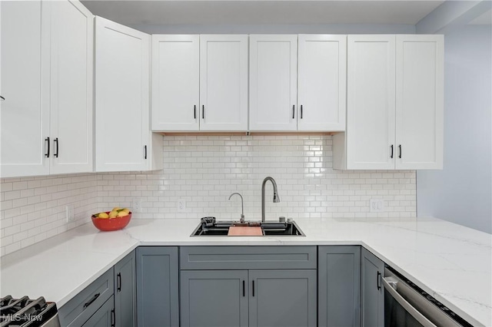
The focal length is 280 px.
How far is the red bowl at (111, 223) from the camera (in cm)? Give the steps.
Endpoints: (91, 219), (131, 218)
True size ≈ 28.6 cm
Apparent size = √((131 - 91)² + (219 - 218)²) = 40 px
Depth = focal length · true size / apparent size = 280 · 28.6 / 40 = 200.2 cm
